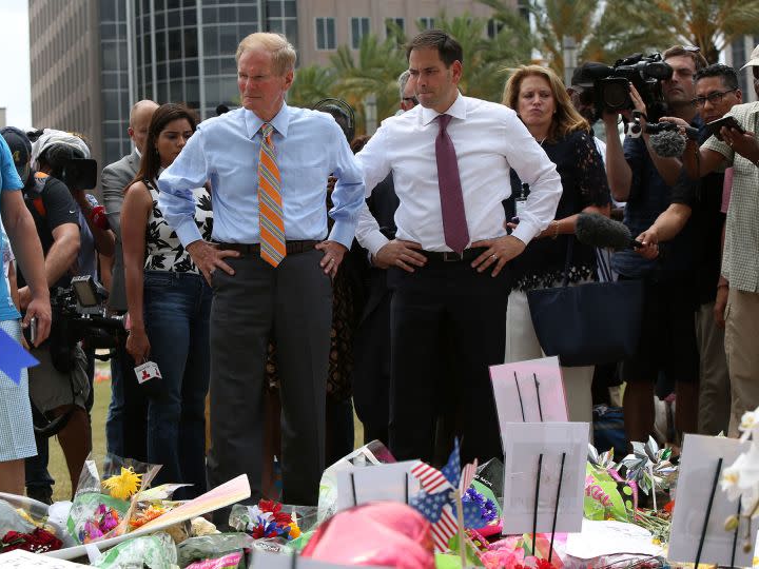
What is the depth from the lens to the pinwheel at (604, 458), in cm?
543.8
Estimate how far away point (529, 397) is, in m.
4.711
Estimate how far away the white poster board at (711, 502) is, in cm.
343.4
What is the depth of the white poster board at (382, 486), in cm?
323.0
